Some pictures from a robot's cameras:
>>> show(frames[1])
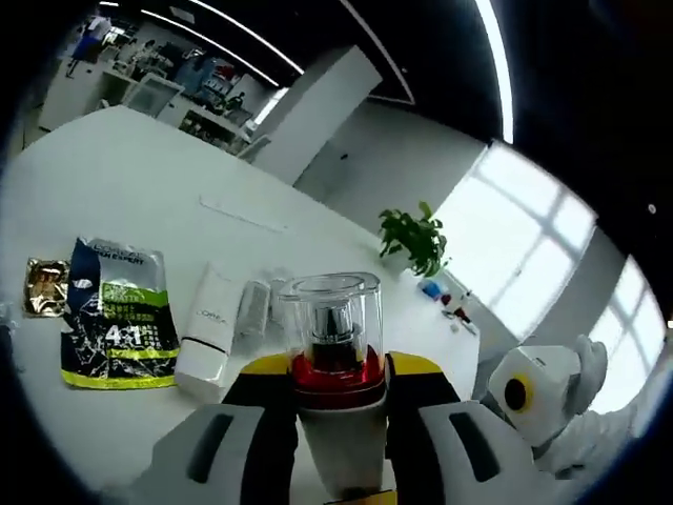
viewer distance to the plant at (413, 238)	0.95 m
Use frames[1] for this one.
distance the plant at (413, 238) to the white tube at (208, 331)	0.91 m
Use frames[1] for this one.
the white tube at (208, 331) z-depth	0.15 m
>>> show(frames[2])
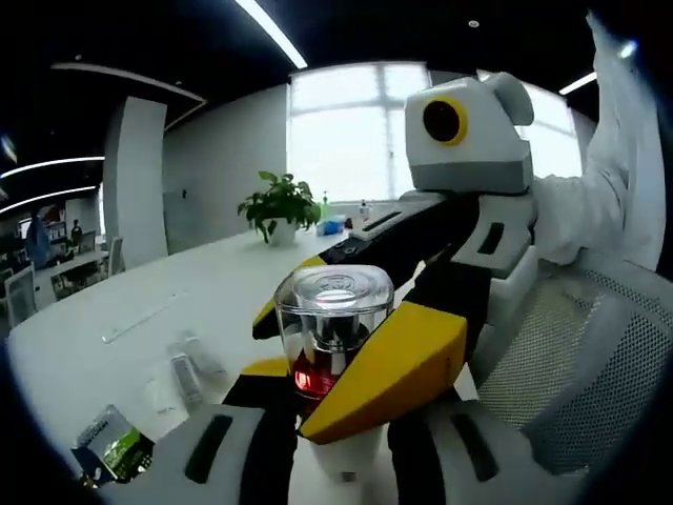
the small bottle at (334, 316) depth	0.07 m
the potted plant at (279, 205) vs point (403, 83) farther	point (403, 83)
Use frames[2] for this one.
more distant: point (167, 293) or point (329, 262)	point (167, 293)
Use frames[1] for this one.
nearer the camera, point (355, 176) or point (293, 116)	point (293, 116)
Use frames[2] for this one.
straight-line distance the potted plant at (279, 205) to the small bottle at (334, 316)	0.93 m
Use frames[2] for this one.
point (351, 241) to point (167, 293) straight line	0.59 m
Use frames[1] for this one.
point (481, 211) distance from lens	2.21 m
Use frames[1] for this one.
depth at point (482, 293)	2.05 m
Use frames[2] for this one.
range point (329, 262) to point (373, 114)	2.70 m
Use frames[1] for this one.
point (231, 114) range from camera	2.68 m
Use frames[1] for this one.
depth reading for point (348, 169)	3.47 m
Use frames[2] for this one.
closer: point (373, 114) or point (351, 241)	point (351, 241)
